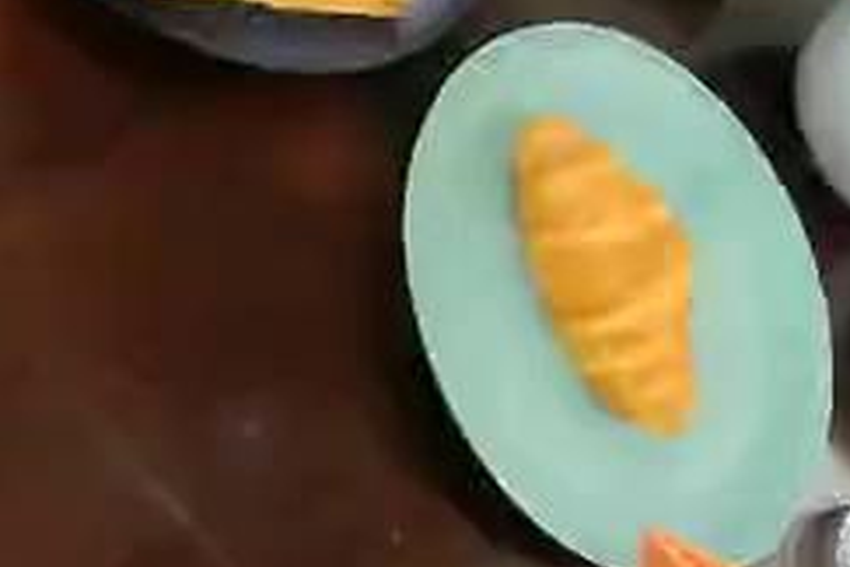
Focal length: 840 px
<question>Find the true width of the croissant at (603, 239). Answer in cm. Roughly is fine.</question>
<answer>My estimate is 6 centimetres.</answer>
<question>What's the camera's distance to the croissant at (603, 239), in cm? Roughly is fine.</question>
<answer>Looks like 34 centimetres.</answer>
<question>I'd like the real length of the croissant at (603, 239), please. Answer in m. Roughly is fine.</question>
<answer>I'd put the croissant at (603, 239) at 0.12 metres.</answer>
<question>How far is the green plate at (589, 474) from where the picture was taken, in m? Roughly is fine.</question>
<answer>Somewhere near 0.36 metres.</answer>
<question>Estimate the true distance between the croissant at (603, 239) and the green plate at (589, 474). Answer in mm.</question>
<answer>That's roughly 98 millimetres.</answer>
